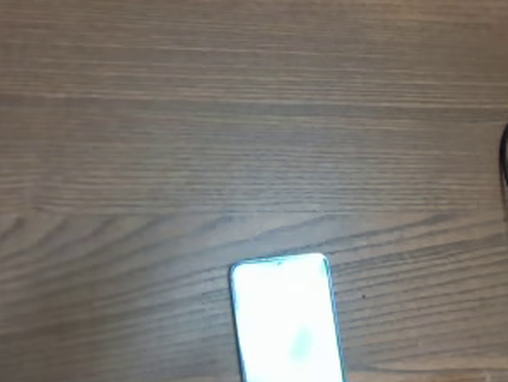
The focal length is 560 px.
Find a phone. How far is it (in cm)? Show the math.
Position in the image: (283, 293)
Endpoints: (241, 373), (341, 359)
Size in pixels = √((341 − 241)² + (373 − 359)²) = 101 px
Physical size ≈ 7.5 cm
Distance = focal length × physical size ÷ size in pixels = 560 × 7.5 ÷ 101 = 41.6 cm
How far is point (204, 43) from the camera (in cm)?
44.2
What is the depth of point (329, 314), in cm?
42.3
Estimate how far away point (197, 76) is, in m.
0.436
